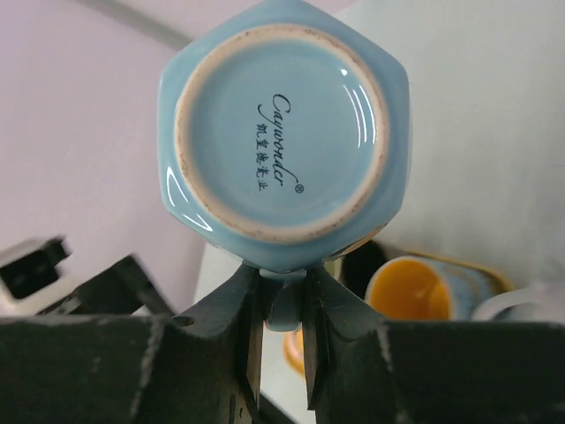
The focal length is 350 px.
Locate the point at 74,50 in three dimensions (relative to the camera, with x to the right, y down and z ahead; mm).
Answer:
(-448, -346, 721)

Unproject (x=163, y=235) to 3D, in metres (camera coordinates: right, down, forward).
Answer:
(-0.305, 0.051, 0.857)

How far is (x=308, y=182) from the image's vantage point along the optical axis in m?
0.084

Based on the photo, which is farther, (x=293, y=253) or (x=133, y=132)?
(x=133, y=132)

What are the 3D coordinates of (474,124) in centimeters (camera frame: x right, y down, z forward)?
(21.6, -10.3, 39.3)

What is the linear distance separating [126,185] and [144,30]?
0.364m

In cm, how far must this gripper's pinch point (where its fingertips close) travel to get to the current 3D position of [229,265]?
64.3

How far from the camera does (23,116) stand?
679mm

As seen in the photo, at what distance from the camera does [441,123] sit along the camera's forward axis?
42.6 cm

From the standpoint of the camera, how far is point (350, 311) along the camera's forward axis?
7.9cm

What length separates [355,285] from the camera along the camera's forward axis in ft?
1.263

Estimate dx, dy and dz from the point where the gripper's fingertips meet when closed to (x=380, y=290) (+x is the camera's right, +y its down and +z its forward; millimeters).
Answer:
(91, 55, 178)

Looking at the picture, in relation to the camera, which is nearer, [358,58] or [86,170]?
[358,58]

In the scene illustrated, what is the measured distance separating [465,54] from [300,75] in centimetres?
43.0

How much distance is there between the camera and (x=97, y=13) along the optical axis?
29.16 inches

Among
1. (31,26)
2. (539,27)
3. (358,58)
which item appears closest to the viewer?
(358,58)

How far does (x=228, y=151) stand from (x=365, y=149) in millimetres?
33

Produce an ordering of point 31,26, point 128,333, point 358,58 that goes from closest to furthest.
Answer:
point 128,333, point 358,58, point 31,26

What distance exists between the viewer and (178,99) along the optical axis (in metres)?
0.084

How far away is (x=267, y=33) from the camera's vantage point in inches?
3.18

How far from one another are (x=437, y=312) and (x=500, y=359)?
378 mm

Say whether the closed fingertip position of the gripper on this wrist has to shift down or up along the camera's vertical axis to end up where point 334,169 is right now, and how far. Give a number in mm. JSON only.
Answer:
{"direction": "up", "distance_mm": 28}

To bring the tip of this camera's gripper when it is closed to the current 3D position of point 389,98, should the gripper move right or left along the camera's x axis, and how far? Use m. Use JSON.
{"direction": "right", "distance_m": 0.026}

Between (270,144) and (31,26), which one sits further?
(31,26)

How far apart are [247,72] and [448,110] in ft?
1.343

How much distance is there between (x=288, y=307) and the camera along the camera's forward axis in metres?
0.115

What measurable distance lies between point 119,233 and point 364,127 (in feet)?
2.703
